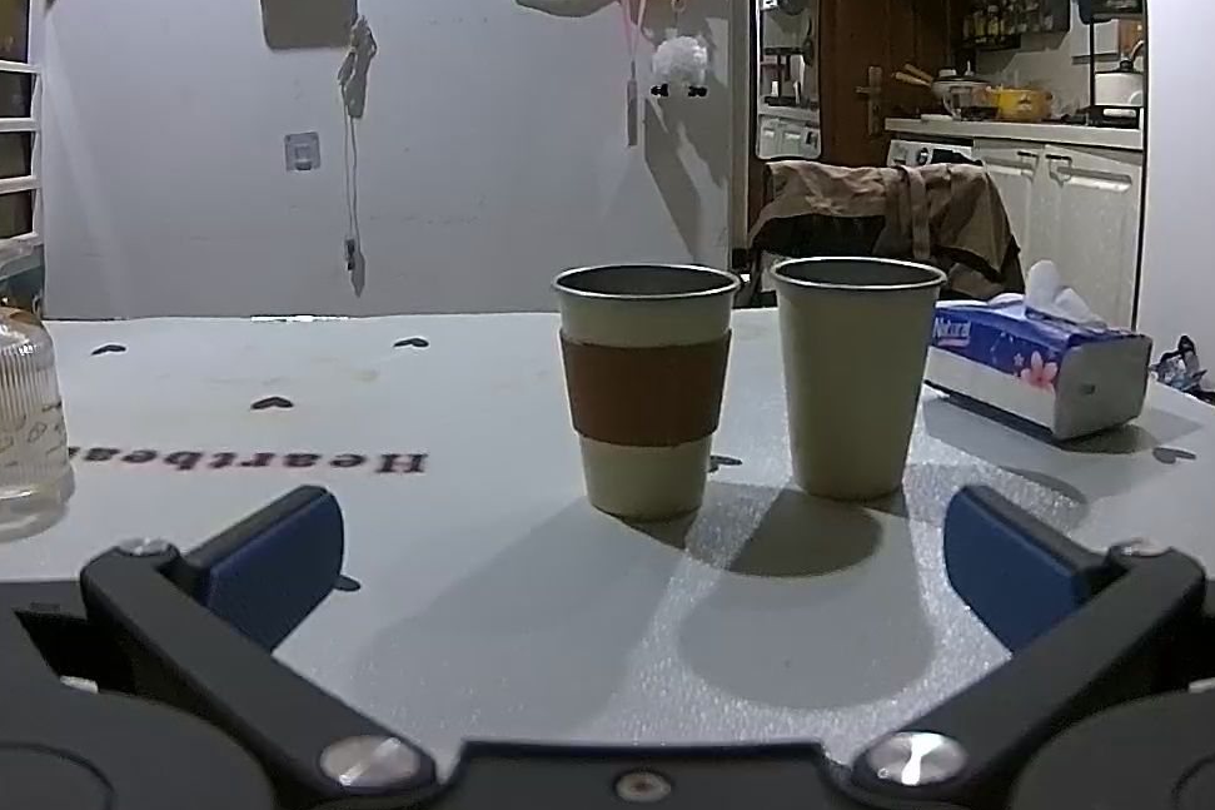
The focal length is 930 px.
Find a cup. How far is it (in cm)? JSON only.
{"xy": [641, 329], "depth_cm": 38.5}
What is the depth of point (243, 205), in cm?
133.4
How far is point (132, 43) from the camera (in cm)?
126.7
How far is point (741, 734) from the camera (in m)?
0.25
